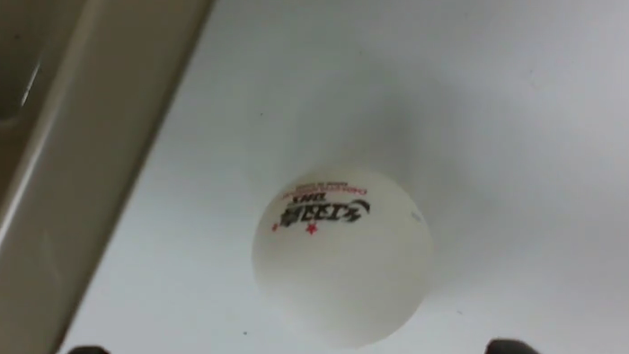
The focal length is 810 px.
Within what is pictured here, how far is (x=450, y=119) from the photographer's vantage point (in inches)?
7.72

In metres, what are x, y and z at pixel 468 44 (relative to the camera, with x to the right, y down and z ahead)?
(0.036, -0.031, 0.193)

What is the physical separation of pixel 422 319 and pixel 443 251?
1.8 centimetres

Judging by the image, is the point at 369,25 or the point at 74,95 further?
the point at 369,25

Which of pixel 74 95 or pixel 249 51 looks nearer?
pixel 74 95

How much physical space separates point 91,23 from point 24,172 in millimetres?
21

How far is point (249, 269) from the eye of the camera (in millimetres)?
200

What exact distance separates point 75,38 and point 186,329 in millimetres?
116

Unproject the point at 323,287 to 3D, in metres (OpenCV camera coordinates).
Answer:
(0.002, 0.022, 0.163)

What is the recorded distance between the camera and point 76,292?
0.109 metres

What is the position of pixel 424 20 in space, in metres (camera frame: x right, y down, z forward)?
(0.025, -0.036, 0.191)

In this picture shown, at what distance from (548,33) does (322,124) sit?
0.185ft

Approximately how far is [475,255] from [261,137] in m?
0.060

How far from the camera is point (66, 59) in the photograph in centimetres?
10.1

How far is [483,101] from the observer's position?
19.6 cm

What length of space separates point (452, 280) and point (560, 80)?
0.179 ft

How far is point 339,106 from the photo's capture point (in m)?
0.194

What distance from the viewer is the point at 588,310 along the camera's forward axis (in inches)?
8.17

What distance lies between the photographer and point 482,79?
195mm

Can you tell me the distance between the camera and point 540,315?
20.7cm
